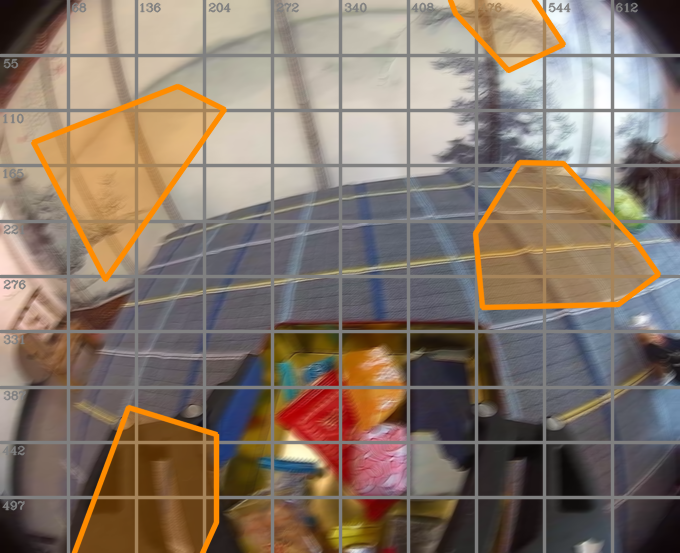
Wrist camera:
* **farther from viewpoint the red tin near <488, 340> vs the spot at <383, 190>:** spot at <383, 190>
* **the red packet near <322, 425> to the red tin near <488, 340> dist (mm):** 135
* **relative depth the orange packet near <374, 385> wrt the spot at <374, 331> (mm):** -45
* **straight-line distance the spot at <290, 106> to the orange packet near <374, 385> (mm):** 639
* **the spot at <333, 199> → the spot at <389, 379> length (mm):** 400
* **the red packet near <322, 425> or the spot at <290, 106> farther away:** spot at <290, 106>
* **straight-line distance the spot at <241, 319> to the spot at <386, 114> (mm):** 574
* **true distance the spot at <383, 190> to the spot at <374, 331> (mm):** 359
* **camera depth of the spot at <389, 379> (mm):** 166
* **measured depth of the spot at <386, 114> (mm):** 534
